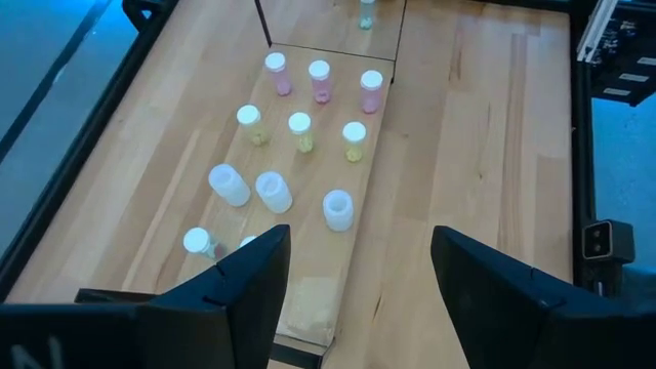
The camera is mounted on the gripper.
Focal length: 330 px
[request] Give your best guess for how wide the white bottle seen at x=272, y=189 is. Use cm.
[reply] Around 3.2 cm across.
[request] How far into the scene is the white cap seen at x=320, y=68, counting from the camera, in cm?
[reply] Close to 42.7 cm.
[request] Could you estimate how far the white bottle seen at x=272, y=189 is from the camera, in cm?
[reply] That's 36.8 cm.
[request] In the actual world, the white cap seen at x=320, y=68 is how far from the white bottle seen at x=272, y=189, in cm?
[reply] Around 17.4 cm, point to point.
